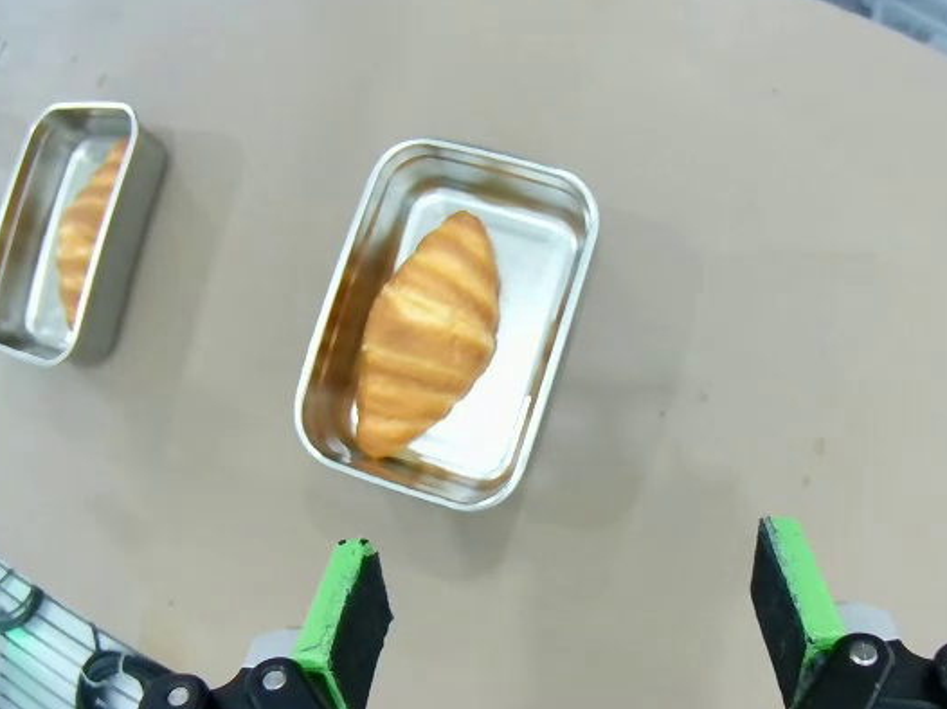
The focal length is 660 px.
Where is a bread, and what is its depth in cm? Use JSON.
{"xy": [431, 326], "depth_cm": 33.6}
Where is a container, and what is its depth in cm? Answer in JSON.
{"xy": [467, 465], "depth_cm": 38.0}
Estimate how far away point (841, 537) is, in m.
0.373
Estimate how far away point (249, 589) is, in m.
0.383
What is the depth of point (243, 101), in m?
0.397
